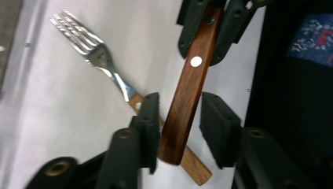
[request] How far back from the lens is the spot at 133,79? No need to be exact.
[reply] 0.17 m.
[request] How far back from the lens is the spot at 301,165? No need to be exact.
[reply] 0.16 m.
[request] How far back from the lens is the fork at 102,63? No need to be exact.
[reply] 0.16 m.
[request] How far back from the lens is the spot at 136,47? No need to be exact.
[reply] 0.17 m.
